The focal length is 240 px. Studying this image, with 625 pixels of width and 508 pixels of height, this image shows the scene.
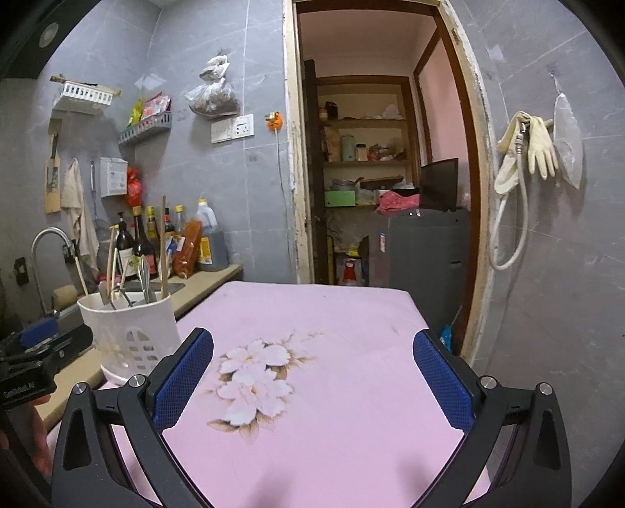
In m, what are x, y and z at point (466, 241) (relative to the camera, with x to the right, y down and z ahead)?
(0.836, -0.106, 1.085)

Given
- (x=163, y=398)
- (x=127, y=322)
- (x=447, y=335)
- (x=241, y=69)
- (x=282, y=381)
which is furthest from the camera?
(x=447, y=335)

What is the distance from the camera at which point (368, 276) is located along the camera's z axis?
1673mm

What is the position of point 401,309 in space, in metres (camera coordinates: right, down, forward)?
(0.181, 0.096, 0.444)

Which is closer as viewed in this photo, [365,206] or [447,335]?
[447,335]

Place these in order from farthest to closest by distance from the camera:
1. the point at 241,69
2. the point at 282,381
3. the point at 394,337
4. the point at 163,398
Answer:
the point at 241,69, the point at 394,337, the point at 282,381, the point at 163,398

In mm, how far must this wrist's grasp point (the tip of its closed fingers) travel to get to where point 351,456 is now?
151

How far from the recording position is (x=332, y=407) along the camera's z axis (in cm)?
23.0

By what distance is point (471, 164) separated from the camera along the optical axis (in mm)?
748

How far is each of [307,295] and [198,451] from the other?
40.2 centimetres

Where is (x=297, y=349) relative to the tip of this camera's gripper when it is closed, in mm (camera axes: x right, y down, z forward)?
(-19, 98, 218)

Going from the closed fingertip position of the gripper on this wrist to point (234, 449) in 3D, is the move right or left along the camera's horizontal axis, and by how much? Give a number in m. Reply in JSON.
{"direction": "left", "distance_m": 0.074}

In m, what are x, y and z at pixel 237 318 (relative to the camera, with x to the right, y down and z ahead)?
(-0.143, 0.113, 0.450)

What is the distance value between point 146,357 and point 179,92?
40.62 inches

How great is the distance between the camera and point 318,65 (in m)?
1.630

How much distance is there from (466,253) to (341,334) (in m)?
1.079

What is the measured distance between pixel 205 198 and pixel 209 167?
118mm

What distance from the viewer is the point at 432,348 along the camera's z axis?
0.290 ft

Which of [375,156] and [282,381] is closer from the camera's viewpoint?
[282,381]

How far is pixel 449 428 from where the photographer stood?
168mm

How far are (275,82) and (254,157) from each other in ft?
0.988

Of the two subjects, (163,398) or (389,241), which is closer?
(163,398)

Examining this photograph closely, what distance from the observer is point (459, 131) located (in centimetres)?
102.7

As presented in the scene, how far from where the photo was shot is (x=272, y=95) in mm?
696

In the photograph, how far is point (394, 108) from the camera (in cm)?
169.3

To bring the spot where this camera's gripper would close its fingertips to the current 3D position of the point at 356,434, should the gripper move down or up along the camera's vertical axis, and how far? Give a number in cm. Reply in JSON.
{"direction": "down", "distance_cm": 13.4}

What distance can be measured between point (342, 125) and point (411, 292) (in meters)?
1.522
